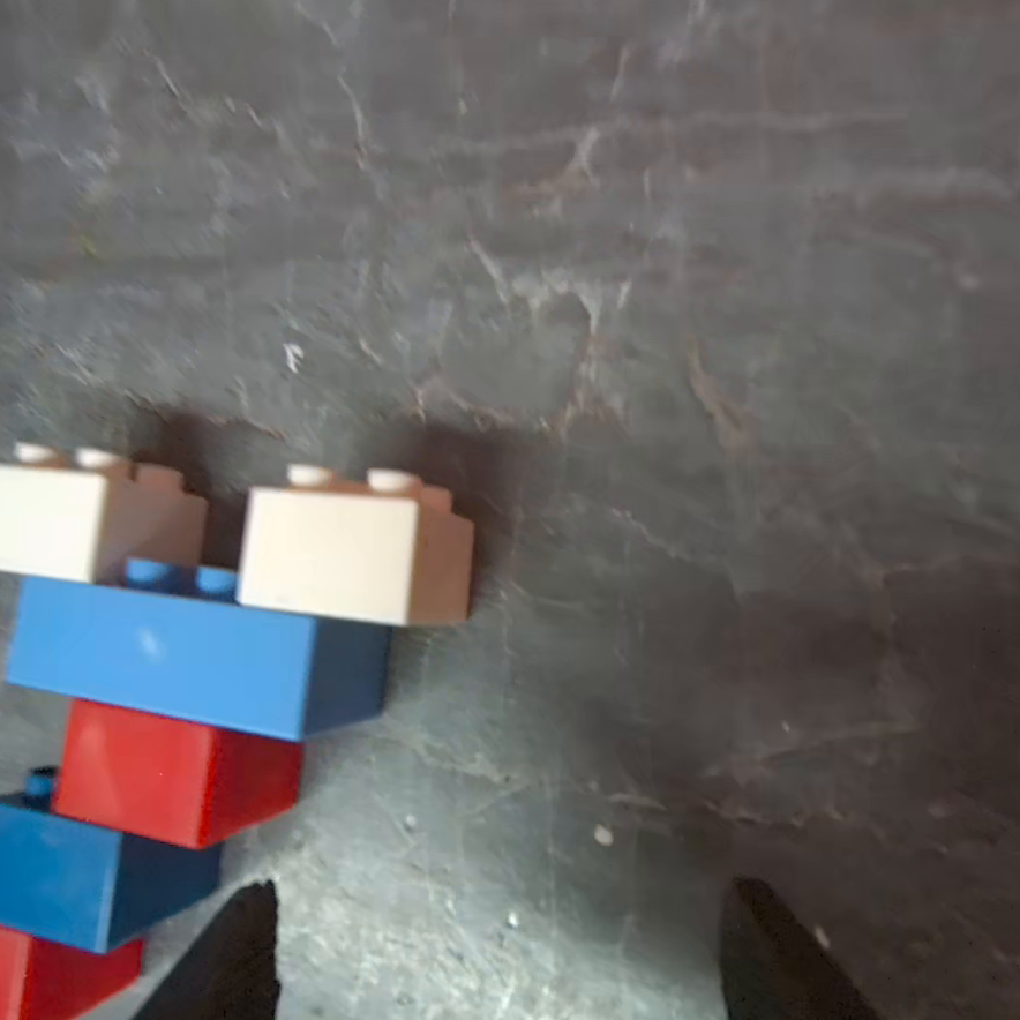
Relative to the camera, the blue brick at (167, 649) sits at a depth of 14 centimetres.
Of the bright red square plastic brick at (167, 779) and the blue brick at (167, 649), the one you would call bigger is the blue brick.
Measured from the camera, the bright red square plastic brick at (167, 779) is 13 centimetres away.
